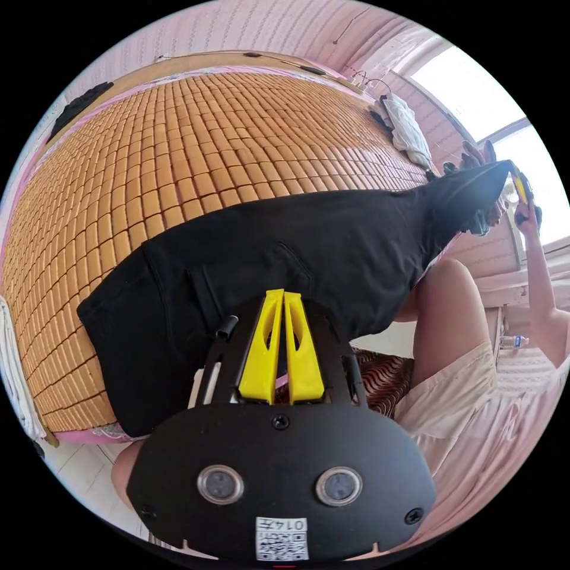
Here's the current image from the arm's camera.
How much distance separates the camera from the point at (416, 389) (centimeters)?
22.4 cm
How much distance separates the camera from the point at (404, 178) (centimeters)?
36.4 cm
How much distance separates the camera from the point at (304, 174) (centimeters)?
23.5 cm
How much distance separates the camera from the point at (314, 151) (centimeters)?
25.3 cm
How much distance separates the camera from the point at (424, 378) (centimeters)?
24.0 cm
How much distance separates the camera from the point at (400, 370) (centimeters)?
30.6 cm
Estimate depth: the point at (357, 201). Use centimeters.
25.0 cm
